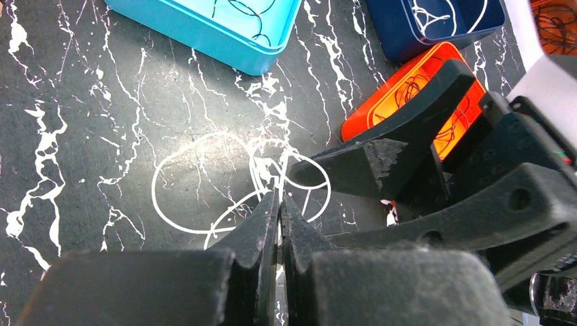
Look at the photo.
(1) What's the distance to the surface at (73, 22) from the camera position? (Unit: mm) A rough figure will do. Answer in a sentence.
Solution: The surface at (73, 22) appears at a camera distance of 273 millimeters.
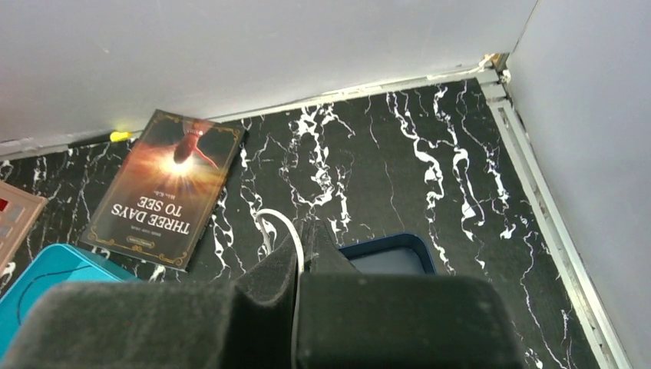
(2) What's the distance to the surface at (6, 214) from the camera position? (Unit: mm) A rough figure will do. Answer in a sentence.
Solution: The surface at (6, 214) appears at a camera distance of 427 millimeters.
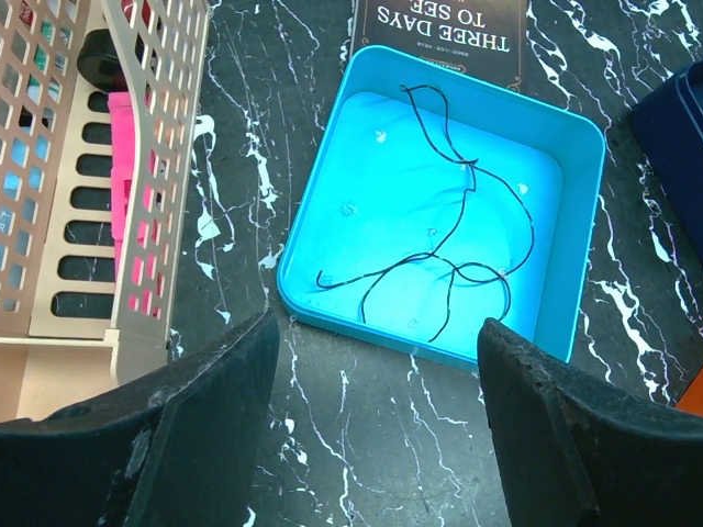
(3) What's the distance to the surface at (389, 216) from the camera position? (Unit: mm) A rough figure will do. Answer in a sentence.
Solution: The surface at (389, 216) appears at a camera distance of 345 millimeters.
